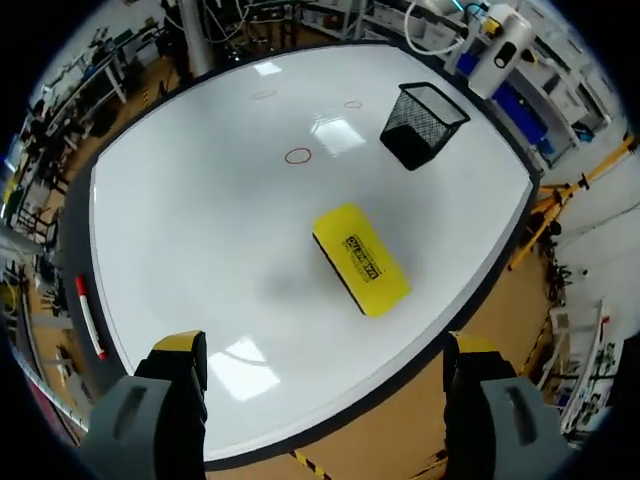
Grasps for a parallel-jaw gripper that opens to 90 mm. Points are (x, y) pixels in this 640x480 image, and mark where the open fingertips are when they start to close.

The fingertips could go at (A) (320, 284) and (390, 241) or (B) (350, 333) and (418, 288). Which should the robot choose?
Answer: A

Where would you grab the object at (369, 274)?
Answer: [[320, 282], [390, 243]]

